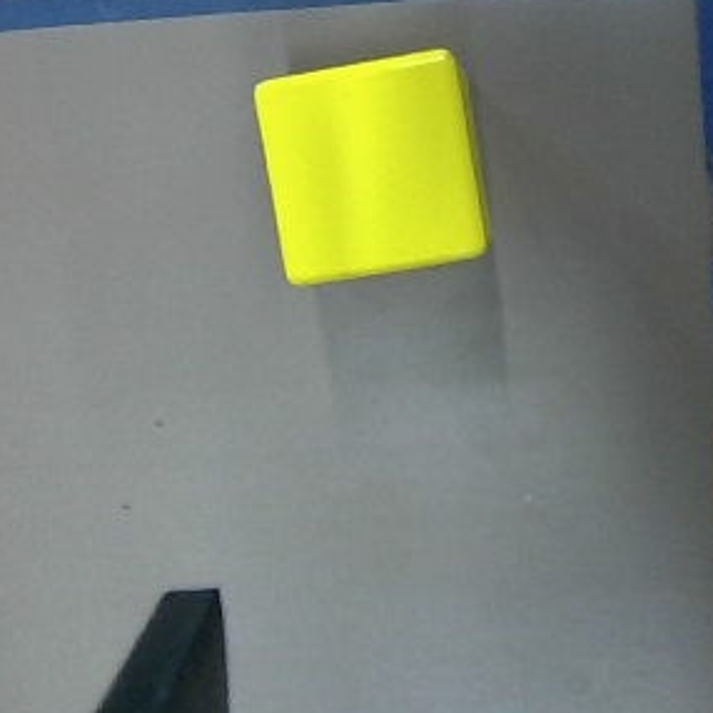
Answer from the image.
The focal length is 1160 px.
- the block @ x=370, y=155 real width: 2 inches
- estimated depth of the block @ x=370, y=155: 11 inches
